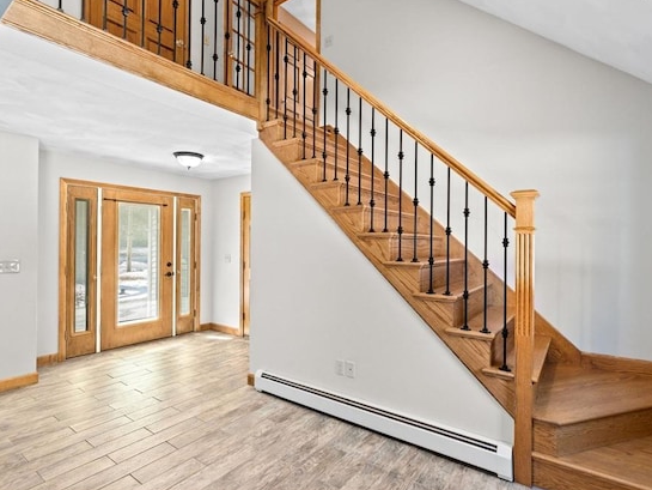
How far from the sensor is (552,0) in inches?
89.1

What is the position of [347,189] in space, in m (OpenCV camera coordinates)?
(0.17, -0.42, 2.82)

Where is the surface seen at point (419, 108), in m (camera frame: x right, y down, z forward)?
(0.90, -1.31, 3.48)

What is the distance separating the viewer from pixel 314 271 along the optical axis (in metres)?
2.95

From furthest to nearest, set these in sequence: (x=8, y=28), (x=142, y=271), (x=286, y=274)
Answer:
1. (x=142, y=271)
2. (x=286, y=274)
3. (x=8, y=28)

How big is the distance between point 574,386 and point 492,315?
657 mm

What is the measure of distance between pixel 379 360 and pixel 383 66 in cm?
292

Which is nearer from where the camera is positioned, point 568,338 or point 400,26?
point 568,338

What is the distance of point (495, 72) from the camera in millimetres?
3048

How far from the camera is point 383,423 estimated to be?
2.47m

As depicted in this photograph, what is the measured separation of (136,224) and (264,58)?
278 cm

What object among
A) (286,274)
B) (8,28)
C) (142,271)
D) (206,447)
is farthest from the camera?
(142,271)

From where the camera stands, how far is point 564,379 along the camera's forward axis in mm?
2471

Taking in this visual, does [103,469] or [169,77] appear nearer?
[103,469]

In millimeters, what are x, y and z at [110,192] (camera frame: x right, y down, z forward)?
(-2571, -632, 4523)

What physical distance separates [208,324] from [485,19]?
5084 mm

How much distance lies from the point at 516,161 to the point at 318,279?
6.20 ft

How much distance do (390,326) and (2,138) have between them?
3747 millimetres

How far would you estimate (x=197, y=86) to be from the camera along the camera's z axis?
276cm

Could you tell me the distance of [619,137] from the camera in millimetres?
2537

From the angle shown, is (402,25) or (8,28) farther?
(402,25)

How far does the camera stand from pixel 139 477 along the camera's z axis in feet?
6.89

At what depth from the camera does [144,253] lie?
193 inches
